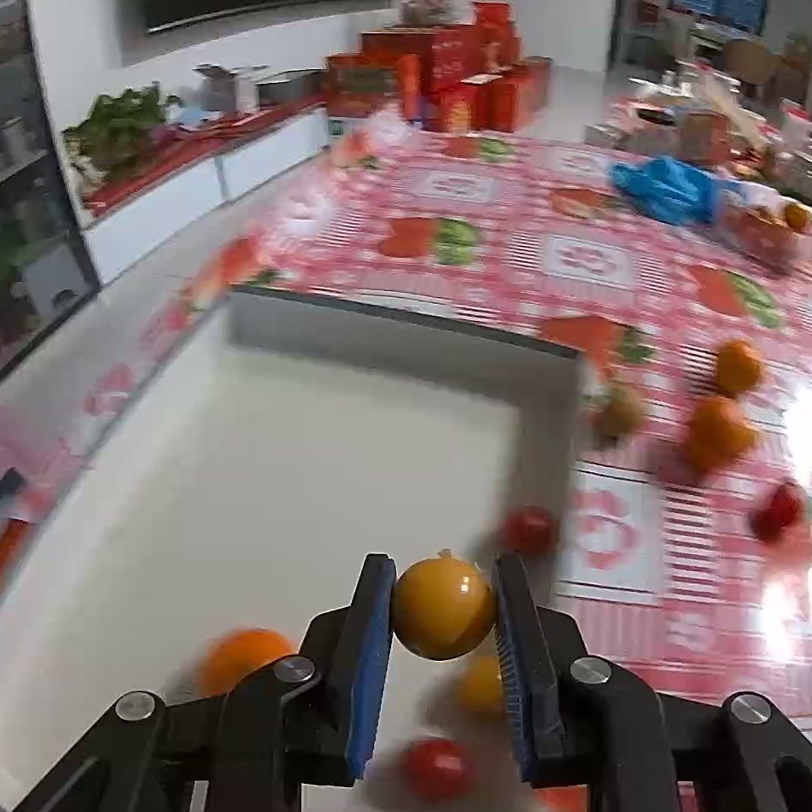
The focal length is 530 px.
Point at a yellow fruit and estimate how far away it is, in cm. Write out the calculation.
Location: (441, 599)
Endpoints: (408, 649), (475, 566)
Span in pixels = √((475 - 408)² + (649 - 566)²) = 107 px
Real span ≈ 2.3 cm
Depth = focal length × real span / span in pixels = 530 × 2.3 / 107 = 11.4 cm
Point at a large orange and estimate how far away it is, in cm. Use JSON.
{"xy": [232, 657], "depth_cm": 14.9}
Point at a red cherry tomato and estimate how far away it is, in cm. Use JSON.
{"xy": [436, 769], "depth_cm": 14.1}
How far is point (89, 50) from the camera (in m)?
1.010
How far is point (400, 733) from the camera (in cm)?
16.6
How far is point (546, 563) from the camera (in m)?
0.202
